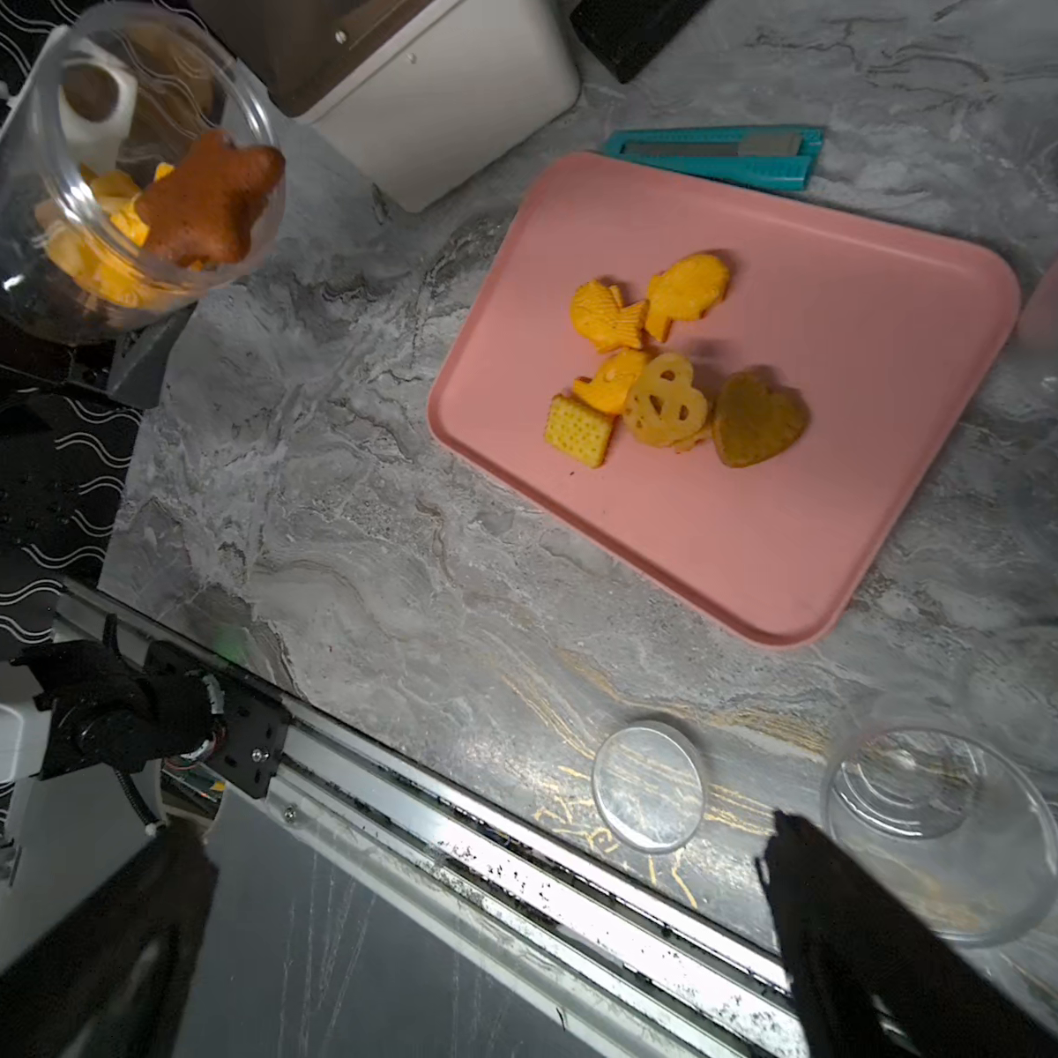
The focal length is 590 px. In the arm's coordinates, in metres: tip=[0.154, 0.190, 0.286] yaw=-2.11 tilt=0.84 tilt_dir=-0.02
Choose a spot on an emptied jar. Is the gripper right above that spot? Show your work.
Emptied jar: pixel (133, 82)
Going straight down, the gripper lands at: (736, 728)
Offset right in the image ≈ -0.103 m
Offset up in the image ≈ 0.175 m
Image right, in the arm's axes = (cos(yaw), sin(yaw)) = (cos(-2.11), sin(-2.11)) = (-0.513, -0.858)
Image up, in the arm's axes = (-sin(yaw), cos(yaw)) = (0.858, -0.513)
Move = offset right × image right + offset up × image up = -0.103 × (-0.513, -0.858) + 0.175 × (0.858, -0.513) = (0.203, -0.001) m
Target = tip + move = (0.154, 0.190) + (0.203, -0.001) = (0.357, 0.189) m
Distance to move = √(0.203² + (-0.001)²) = 0.203 m
Lined up (within 0.02 m)? 0.203 ≥ 0.02, so no
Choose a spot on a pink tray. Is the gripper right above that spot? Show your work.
Pink tray: pixel (874, 310)
Going straight down, the gripper lands at: (736, 728)
Offset right in the image ≈ 0.091 m
Offset up in the image ≈ 0.210 m
Image right, in the arm's axes = (cos(yaw), sin(yaw)) = (cos(-2.11), sin(-2.11)) = (-0.513, -0.858)
Image up, in the arm's axes = (-sin(yaw), cos(yaw)) = (0.858, -0.513)
Move = offset right × image right + offset up × image up = 0.091 × (-0.513, -0.858) + 0.210 × (0.858, -0.513) = (0.133, -0.186) m
Target = tip + move = (0.154, 0.190) + (0.133, -0.186) = (0.287, 0.004) m
Distance to move = √(0.133² + (-0.186)²) = 0.229 m
Lined up (within 0.02 m)? 0.229 ≥ 0.02, so no
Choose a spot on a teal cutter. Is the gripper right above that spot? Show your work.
Teal cutter: pixel (756, 156)
Going straight down, the gripper lands at: (736, 728)
Offset right in the image ≈ 0.042 m
Offset up in the image ≈ 0.316 m
Image right, in the arm's axes = (cos(yaw), sin(yaw)) = (cos(-2.11), sin(-2.11)) = (-0.513, -0.858)
Image up, in the arm's axes = (-sin(yaw), cos(yaw)) = (0.858, -0.513)
Move = offset right × image right + offset up × image up = 0.042 × (-0.513, -0.858) + 0.316 × (0.858, -0.513) = (0.250, -0.198) m
Target = tip + move = (0.154, 0.190) + (0.250, -0.198) = (0.404, -0.008) m
Distance to move = √(0.250² + (-0.198)²) = 0.319 m
Lined up (within 0.02 m)? 0.319 ≥ 0.02, so no
